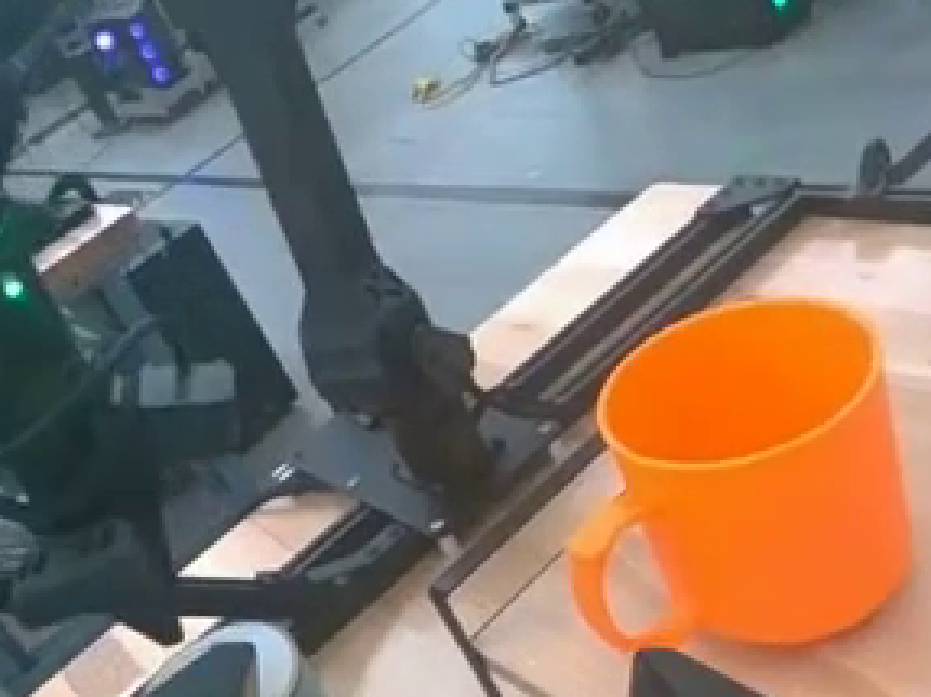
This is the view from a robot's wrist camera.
Question: Measured side to side, is the small orange mug at (744, 410) larger than 200 millimeters?
Answer: no

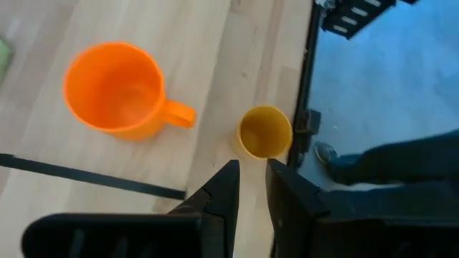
Question: Measured side to side, is the handle larger than 15 millimeters?
Answer: yes

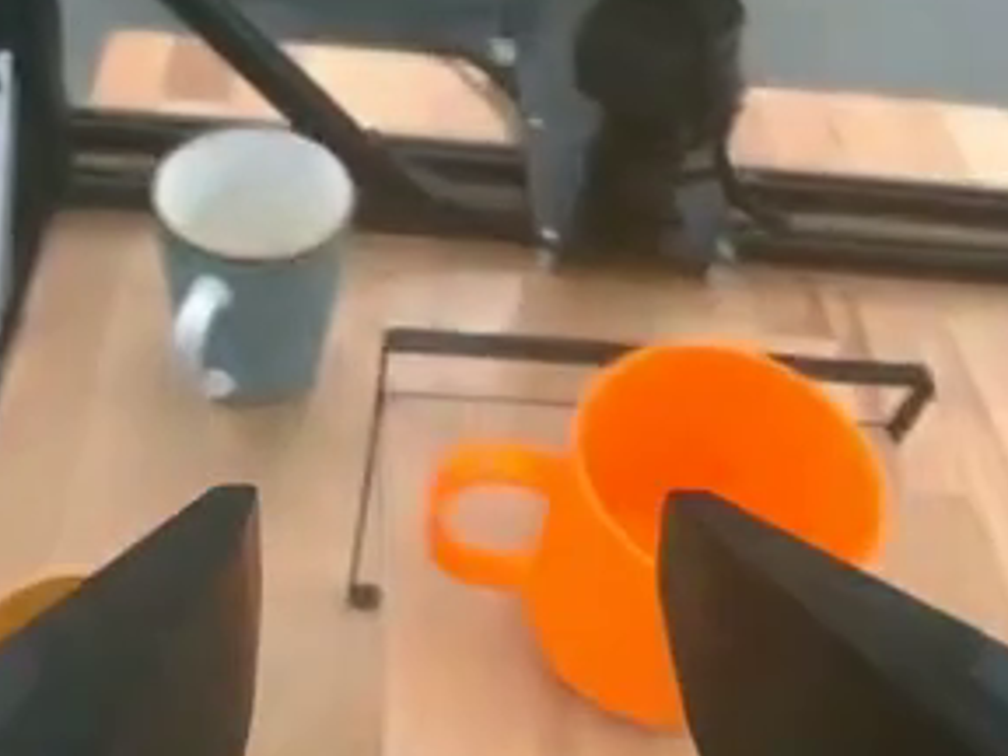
Question: Measured side to side, is the teal mug at (253, 190) larger than 110 millimeters?
Answer: no

